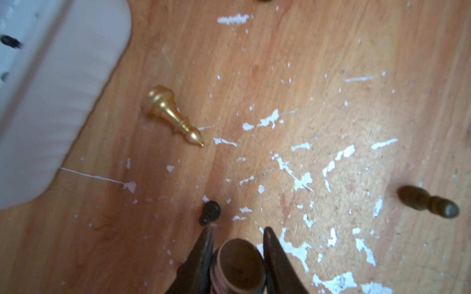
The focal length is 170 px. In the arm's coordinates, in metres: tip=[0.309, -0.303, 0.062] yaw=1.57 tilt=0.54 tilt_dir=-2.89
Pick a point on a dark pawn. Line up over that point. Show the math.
Dark pawn: pixel (211, 208)
Where the gripper would land: (238, 235)
Offset right in the image ≈ -0.028 m
Offset up in the image ≈ 0.001 m
Image right, in the arm's axes = (cos(yaw), sin(yaw)) = (cos(1.57), sin(1.57)) = (0.001, 1.000)
Image up, in the arm's axes = (-sin(yaw), cos(yaw)) = (-1.000, 0.001)
Move = offset right × image right + offset up × image up = -0.028 × (0.001, 1.000) + 0.001 × (-1.000, 0.001) = (-0.001, -0.028) m
New position = tip + move = (0.309, -0.303) + (-0.001, -0.028) = (0.308, -0.331) m
Length of the move = √((-0.001)² + (-0.028)²) = 0.028 m
Lined up already (within 0.02 m)? 0.028 ≥ 0.02, so no
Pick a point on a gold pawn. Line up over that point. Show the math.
Gold pawn: pixel (157, 106)
Where the gripper would land: (238, 235)
Offset right in the image ≈ -0.067 m
Offset up in the image ≈ 0.079 m
Image right, in the arm's axes = (cos(yaw), sin(yaw)) = (cos(1.57), sin(1.57)) = (0.001, 1.000)
Image up, in the arm's axes = (-sin(yaw), cos(yaw)) = (-1.000, 0.001)
Move = offset right × image right + offset up × image up = -0.067 × (0.001, 1.000) + 0.079 × (-1.000, 0.001) = (-0.079, -0.067) m
New position = tip + move = (0.309, -0.303) + (-0.079, -0.067) = (0.230, -0.370) m
Length of the move = √((-0.079)² + (-0.067)²) = 0.104 m
Lined up already (within 0.02 m)? 0.104 ≥ 0.02, so no
